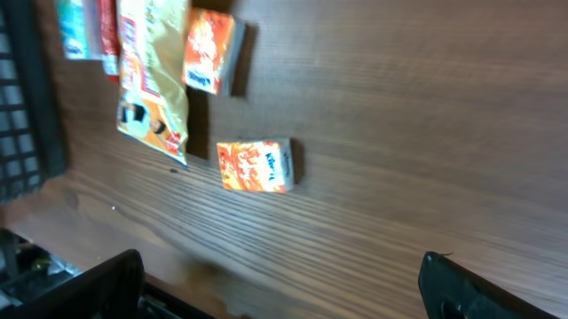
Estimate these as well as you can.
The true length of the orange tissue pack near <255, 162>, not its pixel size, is 7.5 centimetres.
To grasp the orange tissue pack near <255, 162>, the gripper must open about 4.9 centimetres.
